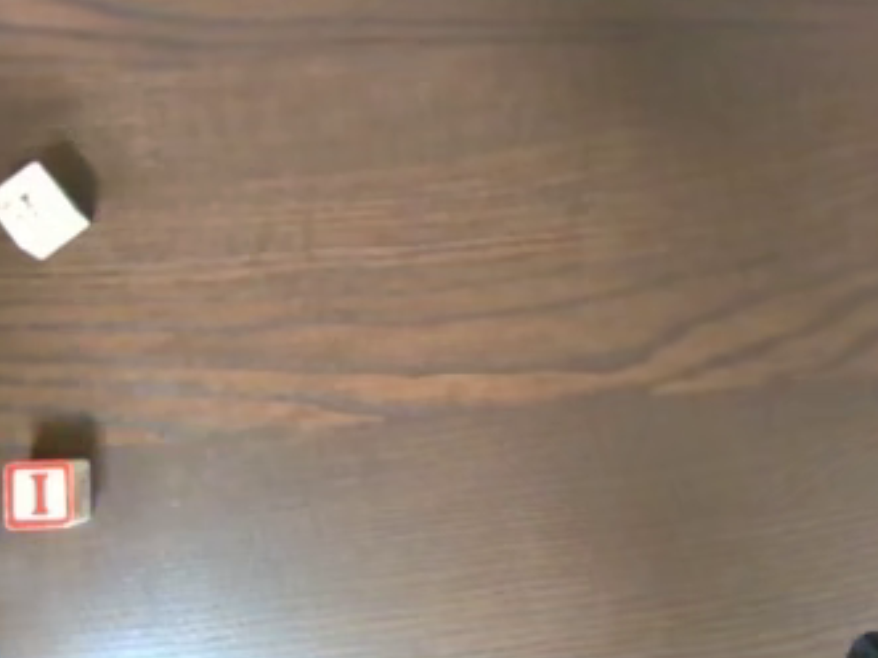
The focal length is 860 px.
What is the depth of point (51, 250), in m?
0.424
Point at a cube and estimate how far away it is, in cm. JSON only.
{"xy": [38, 216], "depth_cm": 40.0}
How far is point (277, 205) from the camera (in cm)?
43.8
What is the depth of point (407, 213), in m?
0.443
